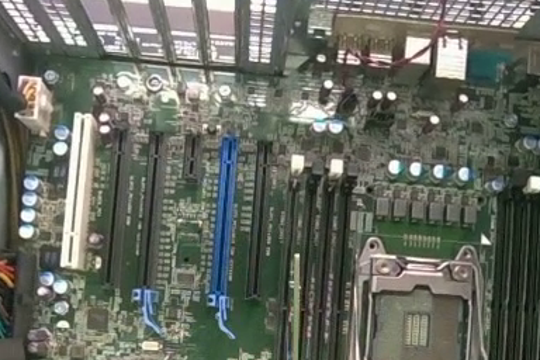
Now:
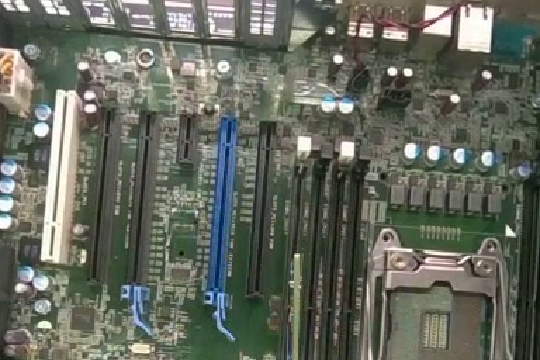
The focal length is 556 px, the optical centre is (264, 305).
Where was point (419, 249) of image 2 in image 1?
[402, 256]
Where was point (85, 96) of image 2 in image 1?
[99, 118]
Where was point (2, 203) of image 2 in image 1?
[25, 214]
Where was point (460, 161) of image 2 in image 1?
[439, 176]
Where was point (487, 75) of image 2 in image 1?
[463, 98]
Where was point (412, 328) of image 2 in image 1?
[396, 327]
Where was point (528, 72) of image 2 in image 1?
[501, 95]
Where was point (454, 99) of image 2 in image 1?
[434, 120]
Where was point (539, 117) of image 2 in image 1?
[511, 136]
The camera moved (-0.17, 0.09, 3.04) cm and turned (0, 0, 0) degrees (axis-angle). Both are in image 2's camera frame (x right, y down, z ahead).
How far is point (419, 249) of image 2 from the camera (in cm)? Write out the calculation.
Match in image 1: (402, 256)
Lens distortion: small
Without the rotation = (402, 256) rotated by (0, 0, 0) degrees = (402, 256)
Shift in x = 402 − 419 = -17 px
Pixels from centre = 402 − 264 = 138 px
Depth = (focal length × move right − pixels from centre × move ahead) ÷ shift = (556 × (-0.17) − 138 × 3.04) ÷ (-17) = (-94.52 − 419.52) ÷ (-17) = -514.04 ÷ (-17) = 30.2 cm
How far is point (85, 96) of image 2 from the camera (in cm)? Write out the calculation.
Match in image 1: (99, 118)
Lens distortion: small
Without the rotation = (99, 118) rotated by (0, 0, 0) degrees = (99, 118)
Shift in y = 118 − 96 = 22 px
Pixels from centre = 118 − 305 = -187 px
Depth = (focal length × move down − pixels from centre × move ahead) ÷ shift = (556 × 0.09 − (-187) × 3.04) ÷ 22 = (50.04 − (-568.48)) ÷ 22 = 618.52 ÷ 22 = 28.1 cm
